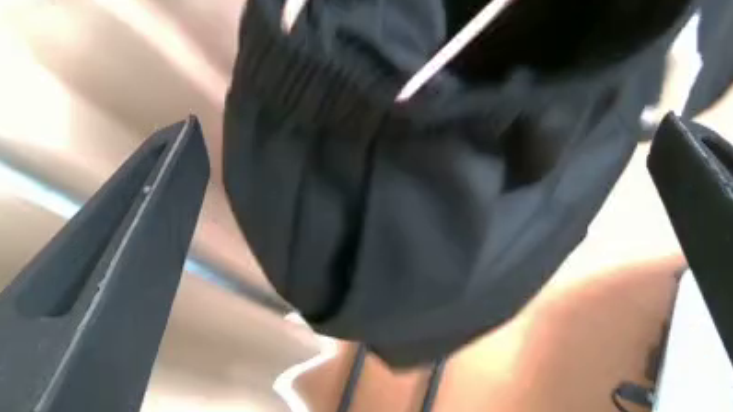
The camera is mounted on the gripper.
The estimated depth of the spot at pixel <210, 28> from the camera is 83.8 cm.
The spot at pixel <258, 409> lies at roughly 120.7 cm from the camera.
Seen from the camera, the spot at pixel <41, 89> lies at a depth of 62.5 cm.
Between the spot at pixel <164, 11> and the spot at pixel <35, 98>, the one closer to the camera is the spot at pixel <35, 98>.
